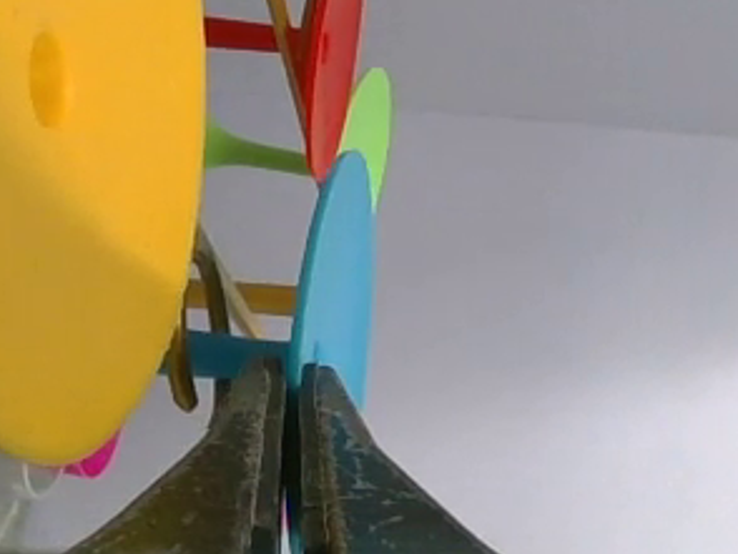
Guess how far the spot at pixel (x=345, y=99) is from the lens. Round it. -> 30 cm
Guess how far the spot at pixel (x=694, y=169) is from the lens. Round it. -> 100 cm
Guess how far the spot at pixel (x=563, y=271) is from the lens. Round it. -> 98 cm
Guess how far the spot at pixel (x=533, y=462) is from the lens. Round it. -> 92 cm
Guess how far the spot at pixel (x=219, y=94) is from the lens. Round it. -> 106 cm
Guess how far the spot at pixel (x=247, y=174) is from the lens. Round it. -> 103 cm
